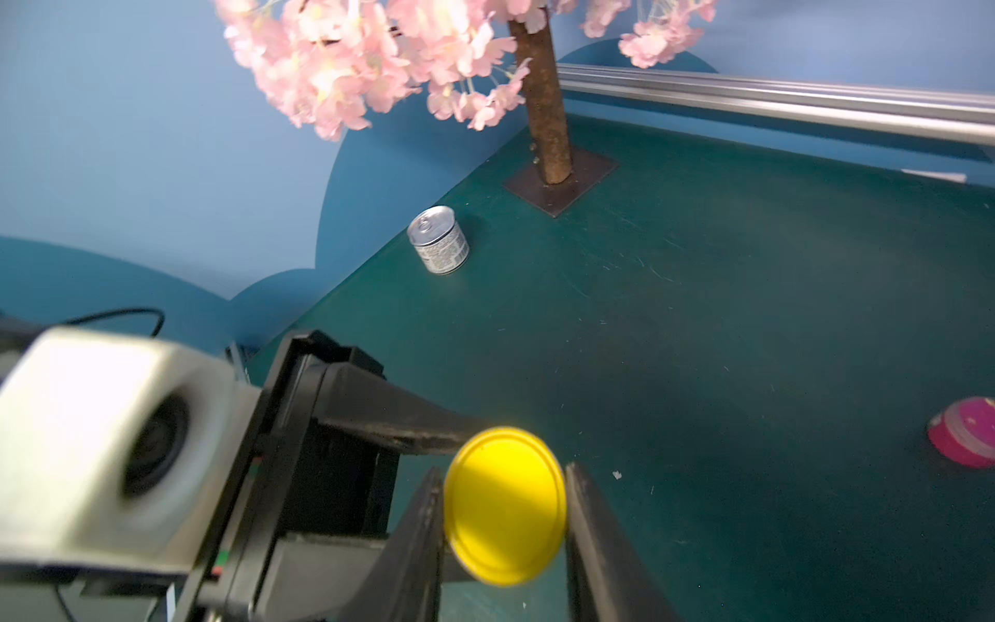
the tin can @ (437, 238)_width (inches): 2.7
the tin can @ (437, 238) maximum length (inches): 3.8
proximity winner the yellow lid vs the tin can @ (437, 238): yellow lid
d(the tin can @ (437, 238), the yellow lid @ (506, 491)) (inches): 17.0
